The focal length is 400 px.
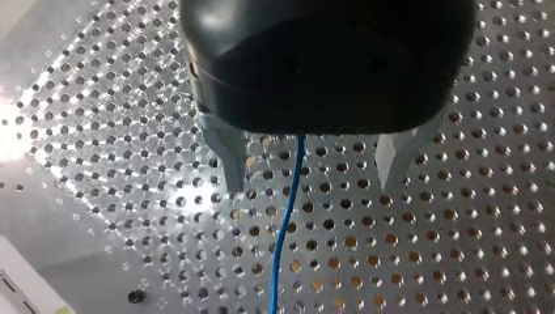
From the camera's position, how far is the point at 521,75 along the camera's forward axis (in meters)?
0.290

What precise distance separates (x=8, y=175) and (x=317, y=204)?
0.261 meters

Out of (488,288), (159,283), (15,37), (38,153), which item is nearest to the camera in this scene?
(488,288)

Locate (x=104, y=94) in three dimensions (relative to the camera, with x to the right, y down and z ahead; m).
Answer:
(-0.150, -0.063, 0.336)

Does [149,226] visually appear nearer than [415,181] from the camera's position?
No

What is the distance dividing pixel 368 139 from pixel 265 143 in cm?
8.0

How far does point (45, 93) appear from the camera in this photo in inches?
13.56

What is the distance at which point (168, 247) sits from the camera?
0.307 metres

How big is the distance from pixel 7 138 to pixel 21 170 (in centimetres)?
3.4

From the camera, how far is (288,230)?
0.298m

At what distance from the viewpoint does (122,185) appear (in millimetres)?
321

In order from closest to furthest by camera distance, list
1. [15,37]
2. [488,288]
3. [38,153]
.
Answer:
[488,288], [38,153], [15,37]

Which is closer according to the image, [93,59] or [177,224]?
[177,224]

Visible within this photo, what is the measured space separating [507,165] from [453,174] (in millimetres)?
37

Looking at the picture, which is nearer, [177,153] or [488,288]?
[488,288]

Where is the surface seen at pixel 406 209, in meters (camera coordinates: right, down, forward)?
(0.089, 0.029, 0.287)

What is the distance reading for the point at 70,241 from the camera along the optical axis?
1.048 ft

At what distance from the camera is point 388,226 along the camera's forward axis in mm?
287

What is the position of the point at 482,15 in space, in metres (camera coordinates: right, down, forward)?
(0.151, -0.117, 0.301)

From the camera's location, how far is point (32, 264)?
0.321 metres

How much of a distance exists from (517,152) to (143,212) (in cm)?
28.2

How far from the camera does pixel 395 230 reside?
0.937 ft

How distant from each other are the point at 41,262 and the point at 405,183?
0.292m
